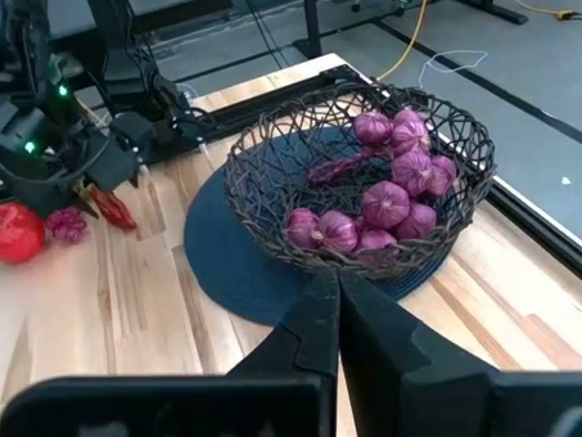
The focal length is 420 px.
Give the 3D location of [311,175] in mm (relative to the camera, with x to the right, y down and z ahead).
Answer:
(29, -59, 573)

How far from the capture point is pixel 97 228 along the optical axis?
626 millimetres

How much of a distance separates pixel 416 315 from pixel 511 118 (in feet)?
6.455

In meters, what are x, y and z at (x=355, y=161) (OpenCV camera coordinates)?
(0.087, -0.077, 0.561)

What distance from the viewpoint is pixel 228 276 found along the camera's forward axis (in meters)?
0.510

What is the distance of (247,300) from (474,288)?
0.829ft

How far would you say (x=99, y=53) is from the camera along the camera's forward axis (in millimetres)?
934

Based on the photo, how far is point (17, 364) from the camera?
47.8 centimetres

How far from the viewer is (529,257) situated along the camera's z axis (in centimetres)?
46.2

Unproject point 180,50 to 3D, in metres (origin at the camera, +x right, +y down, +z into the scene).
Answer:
(-0.860, -1.310, 3.255)

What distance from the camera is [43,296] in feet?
1.789

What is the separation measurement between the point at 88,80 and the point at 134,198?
483mm

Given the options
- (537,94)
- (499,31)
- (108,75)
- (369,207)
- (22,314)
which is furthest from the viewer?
(499,31)

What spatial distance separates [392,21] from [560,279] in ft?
10.195

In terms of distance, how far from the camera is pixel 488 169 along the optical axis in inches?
15.95

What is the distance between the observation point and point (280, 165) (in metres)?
0.612

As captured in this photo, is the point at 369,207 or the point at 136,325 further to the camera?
the point at 136,325

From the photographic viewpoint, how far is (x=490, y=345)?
401 millimetres

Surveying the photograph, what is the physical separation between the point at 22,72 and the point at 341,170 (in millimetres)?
377

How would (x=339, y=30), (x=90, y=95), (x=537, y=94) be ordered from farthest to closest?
(x=339, y=30), (x=537, y=94), (x=90, y=95)

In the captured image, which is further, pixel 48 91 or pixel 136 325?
pixel 136 325

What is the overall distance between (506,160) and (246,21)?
2537 mm
